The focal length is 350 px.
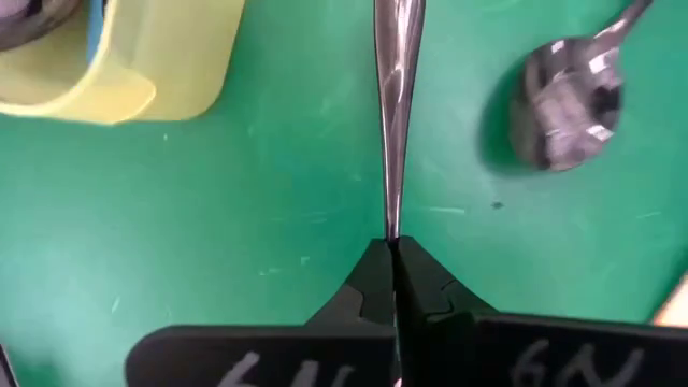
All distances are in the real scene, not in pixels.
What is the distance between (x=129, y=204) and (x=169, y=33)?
0.083m

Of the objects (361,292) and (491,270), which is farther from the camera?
(491,270)

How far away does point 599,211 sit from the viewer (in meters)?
0.131

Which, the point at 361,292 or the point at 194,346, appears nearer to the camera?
the point at 194,346

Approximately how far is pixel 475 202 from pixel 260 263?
0.088 m

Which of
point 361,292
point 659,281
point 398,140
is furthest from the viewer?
point 659,281

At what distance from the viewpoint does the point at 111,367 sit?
14.8 centimetres

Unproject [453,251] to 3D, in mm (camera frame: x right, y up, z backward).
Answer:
(41, -22, -135)

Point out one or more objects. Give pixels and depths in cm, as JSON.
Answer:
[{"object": "plain metal spoon", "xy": [397, 118], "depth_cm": 9.9}]

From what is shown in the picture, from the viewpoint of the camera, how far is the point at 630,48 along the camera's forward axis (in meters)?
0.125

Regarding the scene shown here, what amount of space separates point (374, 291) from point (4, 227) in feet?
0.574

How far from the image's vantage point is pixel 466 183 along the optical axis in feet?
0.435

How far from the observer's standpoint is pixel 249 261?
0.464 ft

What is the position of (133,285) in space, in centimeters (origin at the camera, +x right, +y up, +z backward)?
(-9.0, -3.8, -14.6)

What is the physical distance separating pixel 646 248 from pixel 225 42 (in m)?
0.175

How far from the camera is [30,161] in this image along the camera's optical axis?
0.148m

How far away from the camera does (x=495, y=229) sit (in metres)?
0.134

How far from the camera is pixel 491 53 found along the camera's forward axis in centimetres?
12.8
